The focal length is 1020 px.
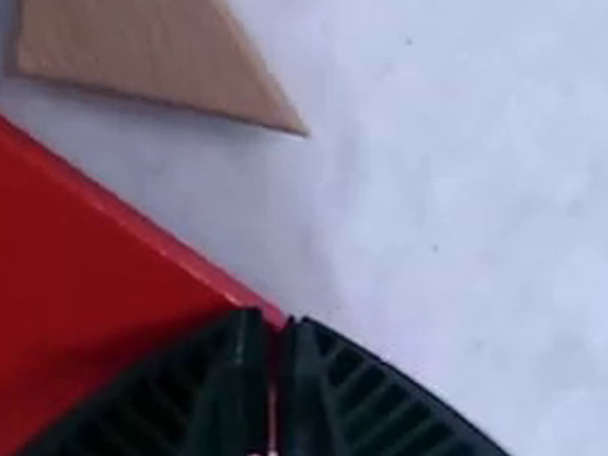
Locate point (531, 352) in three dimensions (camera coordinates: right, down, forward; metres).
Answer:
(0.030, 0.016, 0.136)

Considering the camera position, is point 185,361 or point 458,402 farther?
point 458,402

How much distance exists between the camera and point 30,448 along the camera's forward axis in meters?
0.10

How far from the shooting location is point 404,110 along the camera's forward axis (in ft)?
0.42

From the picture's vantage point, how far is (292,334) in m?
0.12

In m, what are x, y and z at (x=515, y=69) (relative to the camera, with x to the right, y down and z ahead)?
(0.027, -0.020, 0.129)

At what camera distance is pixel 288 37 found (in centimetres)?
12.6

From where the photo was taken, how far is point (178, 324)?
123 millimetres

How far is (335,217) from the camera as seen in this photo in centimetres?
13.0

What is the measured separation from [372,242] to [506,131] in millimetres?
22

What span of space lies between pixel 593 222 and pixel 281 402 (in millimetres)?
47

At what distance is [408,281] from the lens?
133mm

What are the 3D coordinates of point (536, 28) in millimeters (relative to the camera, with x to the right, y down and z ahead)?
(29, -25, 128)

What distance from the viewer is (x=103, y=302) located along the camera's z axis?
12.1cm

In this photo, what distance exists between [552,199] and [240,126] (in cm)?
4.1

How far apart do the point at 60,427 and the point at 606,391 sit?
0.07m

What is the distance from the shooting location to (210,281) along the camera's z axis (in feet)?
0.40
